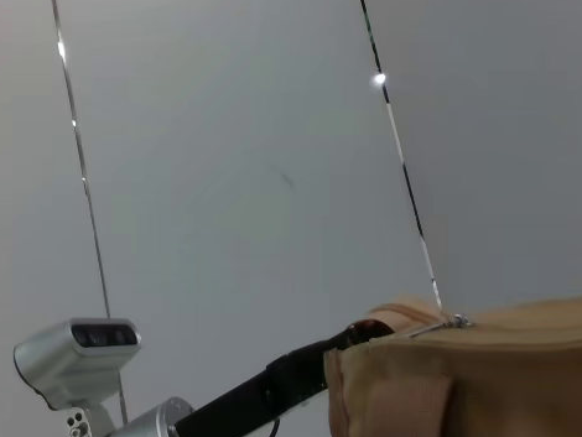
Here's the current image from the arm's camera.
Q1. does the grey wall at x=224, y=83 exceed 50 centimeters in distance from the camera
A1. Yes.

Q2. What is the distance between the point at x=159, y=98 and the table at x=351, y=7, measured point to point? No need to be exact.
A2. Not visible.

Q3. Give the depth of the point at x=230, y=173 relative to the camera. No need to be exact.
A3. Approx. 90 centimeters.

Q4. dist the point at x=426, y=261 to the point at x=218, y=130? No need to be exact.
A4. Approx. 31 centimeters.

